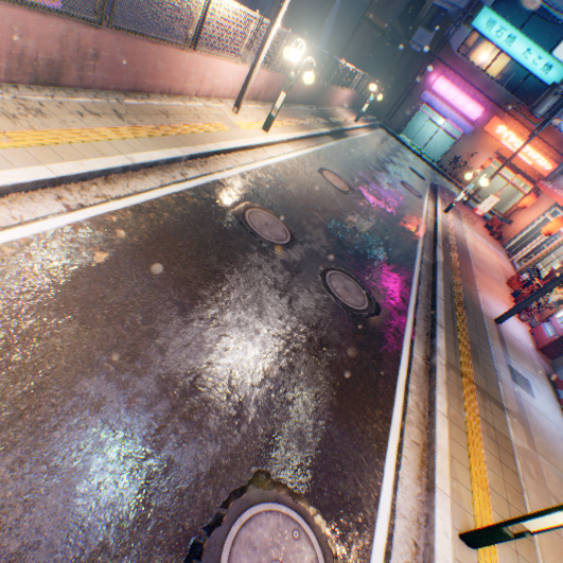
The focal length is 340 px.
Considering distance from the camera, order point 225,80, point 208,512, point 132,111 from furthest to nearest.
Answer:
point 225,80, point 132,111, point 208,512

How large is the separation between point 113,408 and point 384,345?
4.69m

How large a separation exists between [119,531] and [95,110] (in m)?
6.45

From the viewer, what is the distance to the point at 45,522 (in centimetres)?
224

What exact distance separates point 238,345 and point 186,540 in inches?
84.7

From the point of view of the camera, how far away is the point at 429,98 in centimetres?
2946

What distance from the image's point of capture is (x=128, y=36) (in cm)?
655

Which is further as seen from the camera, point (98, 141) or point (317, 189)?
point (317, 189)

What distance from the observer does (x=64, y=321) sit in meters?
3.32

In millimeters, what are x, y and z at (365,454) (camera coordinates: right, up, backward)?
(1056, -2186, -4176)

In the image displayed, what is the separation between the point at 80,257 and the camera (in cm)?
398

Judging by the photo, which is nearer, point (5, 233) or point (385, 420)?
point (5, 233)

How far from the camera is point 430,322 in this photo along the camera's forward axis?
7825mm

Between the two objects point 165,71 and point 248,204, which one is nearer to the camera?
point 248,204

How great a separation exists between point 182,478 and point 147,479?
0.30 m

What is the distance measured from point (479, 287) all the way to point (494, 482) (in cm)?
800

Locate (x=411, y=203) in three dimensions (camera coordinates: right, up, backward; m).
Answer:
(5.99, 3.56, -15.99)

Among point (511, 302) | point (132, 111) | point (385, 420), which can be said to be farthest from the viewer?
point (511, 302)

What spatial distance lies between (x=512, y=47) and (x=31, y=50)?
32726 millimetres

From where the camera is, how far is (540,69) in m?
26.3

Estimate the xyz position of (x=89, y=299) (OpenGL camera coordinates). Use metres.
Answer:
(-2.09, -0.20, -3.65)

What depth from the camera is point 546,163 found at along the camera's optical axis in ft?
93.2

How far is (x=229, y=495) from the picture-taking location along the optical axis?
118 inches
